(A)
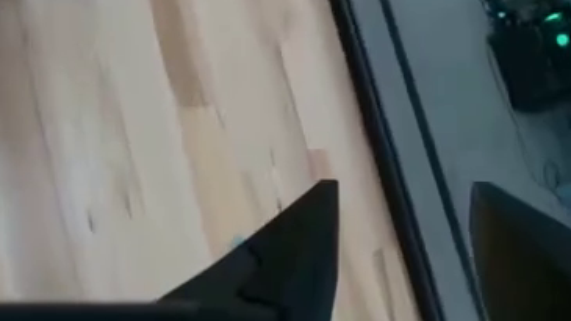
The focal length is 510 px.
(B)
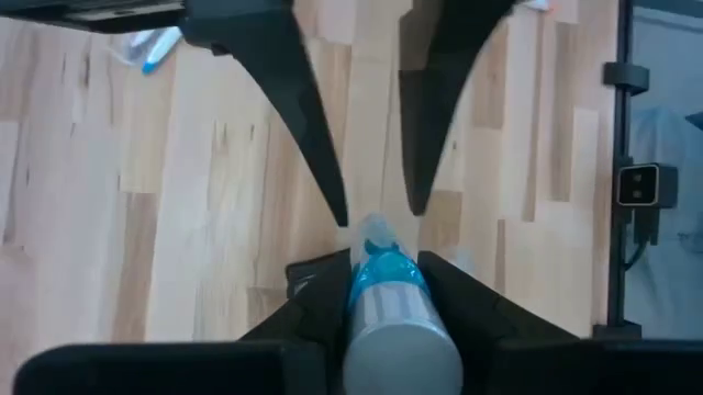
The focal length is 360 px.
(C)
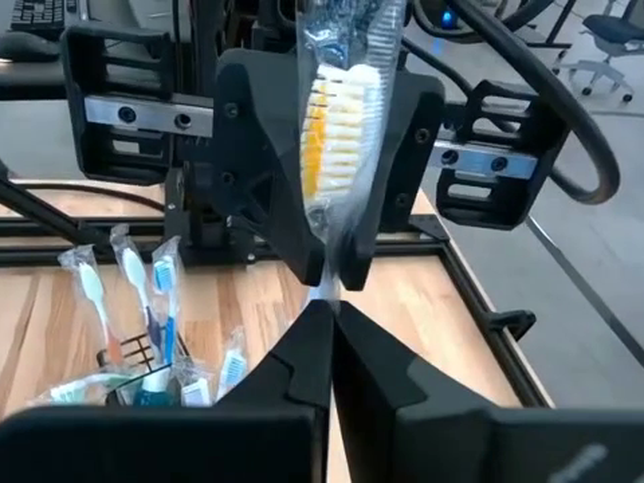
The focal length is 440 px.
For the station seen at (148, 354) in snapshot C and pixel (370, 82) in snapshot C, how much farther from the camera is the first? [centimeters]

28 centimeters

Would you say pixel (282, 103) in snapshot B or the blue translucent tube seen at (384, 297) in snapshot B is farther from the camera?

pixel (282, 103) in snapshot B

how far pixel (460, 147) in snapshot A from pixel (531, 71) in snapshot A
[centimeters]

53 centimeters

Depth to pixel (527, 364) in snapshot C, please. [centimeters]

58 centimeters

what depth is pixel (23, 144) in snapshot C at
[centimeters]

193 centimeters

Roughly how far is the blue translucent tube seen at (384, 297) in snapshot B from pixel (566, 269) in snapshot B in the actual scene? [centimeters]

41 centimeters

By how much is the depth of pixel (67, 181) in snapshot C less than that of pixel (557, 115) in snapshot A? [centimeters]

188 centimeters

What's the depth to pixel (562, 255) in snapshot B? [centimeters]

40 centimeters

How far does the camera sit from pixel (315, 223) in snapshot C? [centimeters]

11 centimeters

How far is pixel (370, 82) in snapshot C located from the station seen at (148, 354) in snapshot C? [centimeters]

36 centimeters

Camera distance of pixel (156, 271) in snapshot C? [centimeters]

35 centimeters

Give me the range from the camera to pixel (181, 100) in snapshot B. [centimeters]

35 centimeters

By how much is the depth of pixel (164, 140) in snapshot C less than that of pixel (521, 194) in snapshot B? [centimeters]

23 centimeters

